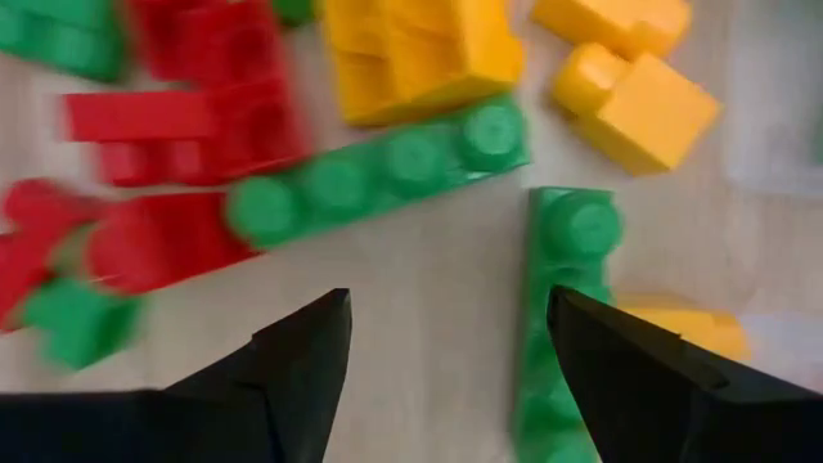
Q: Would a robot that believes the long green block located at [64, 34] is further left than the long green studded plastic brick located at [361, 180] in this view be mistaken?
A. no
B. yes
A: A
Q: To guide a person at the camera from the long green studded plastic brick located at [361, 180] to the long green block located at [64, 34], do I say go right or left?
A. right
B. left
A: B
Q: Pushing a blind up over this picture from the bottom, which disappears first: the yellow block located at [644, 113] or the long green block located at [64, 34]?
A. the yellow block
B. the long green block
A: A
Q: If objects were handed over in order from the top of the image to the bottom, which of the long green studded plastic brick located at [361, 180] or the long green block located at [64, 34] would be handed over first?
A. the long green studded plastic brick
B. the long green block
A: B
